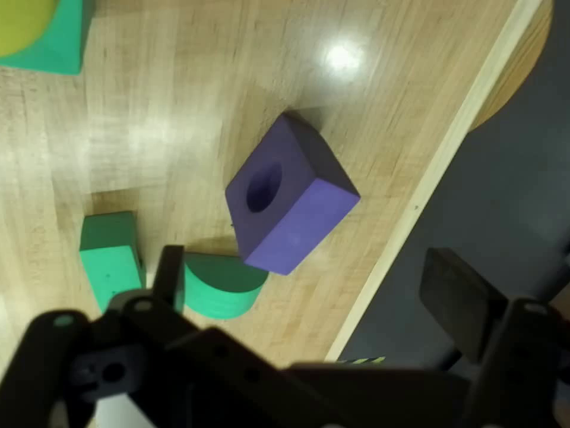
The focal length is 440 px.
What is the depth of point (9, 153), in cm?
28.8
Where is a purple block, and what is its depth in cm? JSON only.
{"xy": [301, 220], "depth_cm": 26.4}
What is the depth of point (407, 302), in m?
2.217
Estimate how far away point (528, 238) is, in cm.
208.0
